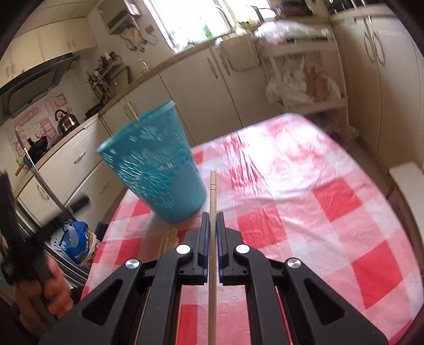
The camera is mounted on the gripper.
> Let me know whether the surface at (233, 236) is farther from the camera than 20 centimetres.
Nope
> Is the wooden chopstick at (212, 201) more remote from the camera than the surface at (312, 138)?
Nope
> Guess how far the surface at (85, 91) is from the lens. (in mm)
It's roughly 1362 millimetres from the lens.
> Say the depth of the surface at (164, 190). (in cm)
21.3 centimetres.
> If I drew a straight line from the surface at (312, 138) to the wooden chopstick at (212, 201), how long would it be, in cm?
Roughly 25.4 centimetres.
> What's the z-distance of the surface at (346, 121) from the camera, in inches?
It's about 23.9 inches away.
